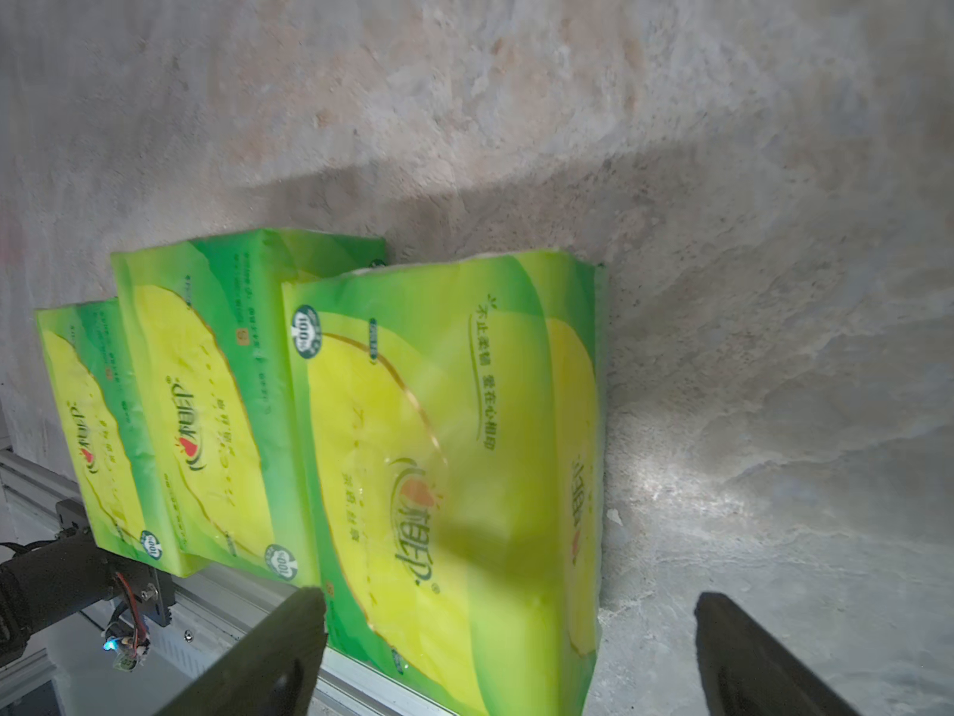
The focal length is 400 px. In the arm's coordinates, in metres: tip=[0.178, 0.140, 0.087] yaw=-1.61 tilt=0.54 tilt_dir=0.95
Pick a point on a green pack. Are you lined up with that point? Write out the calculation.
Green pack: at (200, 289)
Going straight down, the gripper lands at: (537, 564)
Error right in the image ≈ -0.136 m
Error up in the image ≈ 0.070 m
Image right, in the arm's axes = (cos(yaw), sin(yaw)) = (cos(-1.61), sin(-1.61)) = (-0.039, -0.999)
Image up, in the arm's axes = (-sin(yaw), cos(yaw)) = (0.999, -0.039)
Move = error right × image right + error up × image up = -0.136 × (-0.039, -0.999) + 0.070 × (0.999, -0.039) = (0.075, 0.133) m
Target = tip + move = (0.178, 0.140) + (0.075, 0.133) = (0.253, 0.273) m
Distance to move = √(0.075² + 0.133²) = 0.153 m
Lined up (within 0.02 m)? 0.153 ≥ 0.02, so no
